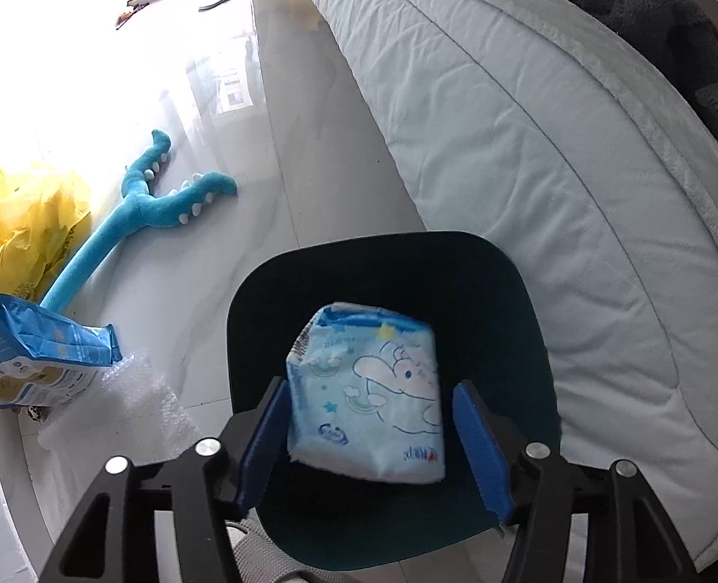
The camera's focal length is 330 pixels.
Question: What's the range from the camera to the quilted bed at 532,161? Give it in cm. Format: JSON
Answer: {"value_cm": 18.7}

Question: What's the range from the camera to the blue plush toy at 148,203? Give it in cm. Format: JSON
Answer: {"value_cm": 48.2}

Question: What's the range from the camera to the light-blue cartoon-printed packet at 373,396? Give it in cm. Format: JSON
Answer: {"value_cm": 10.3}

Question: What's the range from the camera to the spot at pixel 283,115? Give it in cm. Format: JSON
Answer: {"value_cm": 63.7}

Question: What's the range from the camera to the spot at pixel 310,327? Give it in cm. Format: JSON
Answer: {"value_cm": 12.6}

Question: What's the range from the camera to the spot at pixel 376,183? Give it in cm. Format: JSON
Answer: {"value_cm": 58.9}

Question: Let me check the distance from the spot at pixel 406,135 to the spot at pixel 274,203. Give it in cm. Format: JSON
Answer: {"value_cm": 30.1}

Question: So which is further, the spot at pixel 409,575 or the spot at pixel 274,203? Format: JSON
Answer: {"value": "spot at pixel 274,203"}

